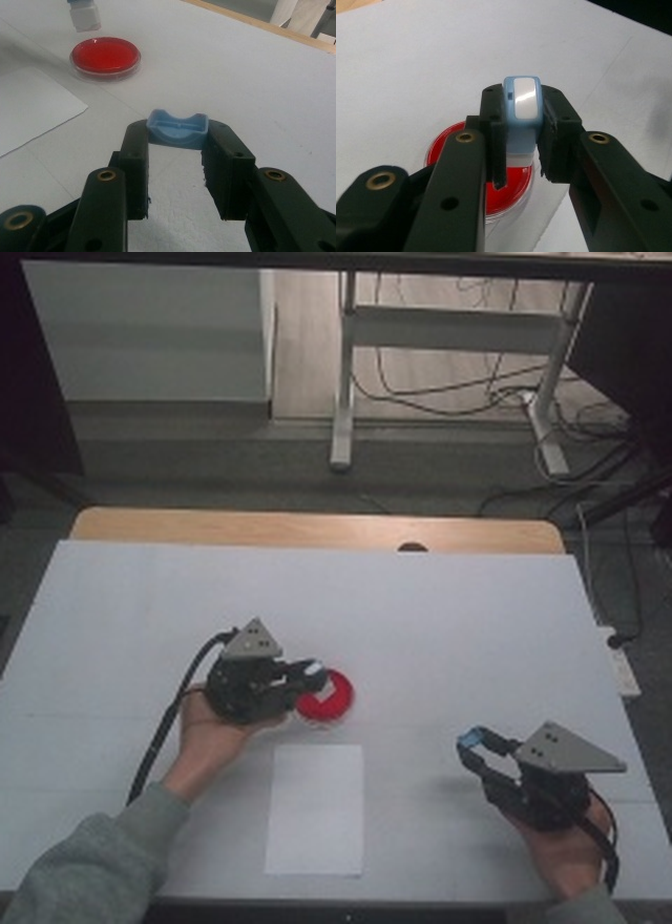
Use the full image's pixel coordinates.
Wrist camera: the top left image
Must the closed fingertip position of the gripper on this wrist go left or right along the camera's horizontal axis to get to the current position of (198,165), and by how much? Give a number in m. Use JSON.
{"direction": "right", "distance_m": 0.021}

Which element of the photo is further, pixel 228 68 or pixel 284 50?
pixel 284 50

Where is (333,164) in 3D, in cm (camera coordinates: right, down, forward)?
(13.9, 3.2, 19.8)

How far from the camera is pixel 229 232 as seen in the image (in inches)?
5.80

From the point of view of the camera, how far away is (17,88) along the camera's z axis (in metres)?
0.219

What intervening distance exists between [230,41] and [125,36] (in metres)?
0.154

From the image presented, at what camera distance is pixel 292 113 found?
23.9 centimetres

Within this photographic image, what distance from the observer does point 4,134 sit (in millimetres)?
178

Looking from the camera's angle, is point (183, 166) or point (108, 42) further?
point (108, 42)

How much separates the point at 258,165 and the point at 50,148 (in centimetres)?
16.7

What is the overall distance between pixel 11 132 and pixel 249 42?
327 millimetres

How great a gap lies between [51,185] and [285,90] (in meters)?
0.259

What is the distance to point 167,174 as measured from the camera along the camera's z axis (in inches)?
6.76

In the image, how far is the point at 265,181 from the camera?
2.44 inches

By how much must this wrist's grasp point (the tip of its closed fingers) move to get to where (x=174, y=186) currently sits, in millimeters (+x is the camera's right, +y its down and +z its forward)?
(2, 37, 53)

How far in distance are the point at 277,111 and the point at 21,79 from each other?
26.8 centimetres

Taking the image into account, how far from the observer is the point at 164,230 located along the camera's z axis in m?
0.143

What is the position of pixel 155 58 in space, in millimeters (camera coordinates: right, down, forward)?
(-16, -86, 288)

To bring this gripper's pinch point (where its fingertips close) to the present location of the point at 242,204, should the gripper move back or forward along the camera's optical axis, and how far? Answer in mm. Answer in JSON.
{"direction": "back", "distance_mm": 44}

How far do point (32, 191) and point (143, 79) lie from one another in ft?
0.510

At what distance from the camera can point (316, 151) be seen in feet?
0.674

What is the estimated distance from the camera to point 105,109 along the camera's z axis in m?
0.213

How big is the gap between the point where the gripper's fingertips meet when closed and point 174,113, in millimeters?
109

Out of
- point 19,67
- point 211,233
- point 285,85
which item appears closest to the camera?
point 211,233

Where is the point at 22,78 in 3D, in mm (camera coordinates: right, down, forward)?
(-153, -50, 232)

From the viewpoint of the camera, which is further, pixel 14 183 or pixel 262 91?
pixel 262 91

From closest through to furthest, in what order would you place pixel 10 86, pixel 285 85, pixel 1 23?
pixel 10 86 → pixel 285 85 → pixel 1 23
